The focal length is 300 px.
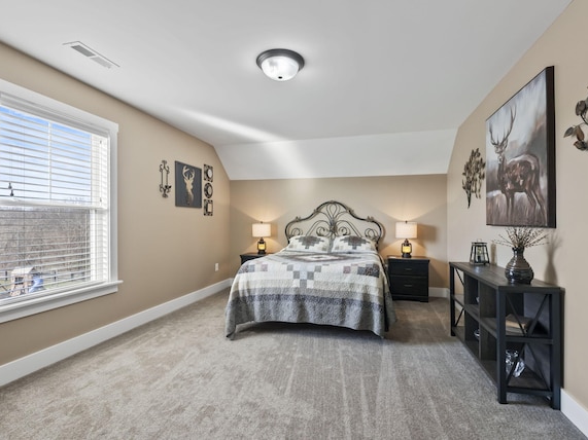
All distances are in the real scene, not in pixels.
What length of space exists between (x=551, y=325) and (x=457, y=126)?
302cm

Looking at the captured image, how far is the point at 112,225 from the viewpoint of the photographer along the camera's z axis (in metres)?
3.09

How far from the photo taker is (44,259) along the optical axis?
2.51 metres

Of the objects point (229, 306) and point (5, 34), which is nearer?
point (5, 34)

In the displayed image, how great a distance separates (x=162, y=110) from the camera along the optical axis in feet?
11.4

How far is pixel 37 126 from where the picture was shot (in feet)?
8.00

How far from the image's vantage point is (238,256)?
5.63 metres

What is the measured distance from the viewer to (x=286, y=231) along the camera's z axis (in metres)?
5.42

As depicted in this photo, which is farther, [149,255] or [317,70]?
[149,255]

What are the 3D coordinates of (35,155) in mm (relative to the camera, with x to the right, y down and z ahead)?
(-2058, -513, 2414)

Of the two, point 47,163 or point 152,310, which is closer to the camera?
point 47,163

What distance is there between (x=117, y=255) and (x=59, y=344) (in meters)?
0.92

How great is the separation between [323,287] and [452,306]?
1297mm

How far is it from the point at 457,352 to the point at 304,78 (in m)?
2.79

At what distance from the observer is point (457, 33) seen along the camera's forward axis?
2010 millimetres

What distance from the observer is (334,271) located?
122 inches

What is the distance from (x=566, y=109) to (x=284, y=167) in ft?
12.8

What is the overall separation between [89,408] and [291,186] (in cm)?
414

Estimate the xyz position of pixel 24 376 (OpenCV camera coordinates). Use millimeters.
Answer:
(-2022, 1176, 2273)

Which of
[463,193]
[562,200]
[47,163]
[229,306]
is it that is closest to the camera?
[562,200]

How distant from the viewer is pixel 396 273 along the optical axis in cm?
451

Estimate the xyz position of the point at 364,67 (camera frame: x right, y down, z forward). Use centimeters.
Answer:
(58, -126, 248)

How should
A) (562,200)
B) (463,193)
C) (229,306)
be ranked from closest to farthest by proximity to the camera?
(562,200), (229,306), (463,193)
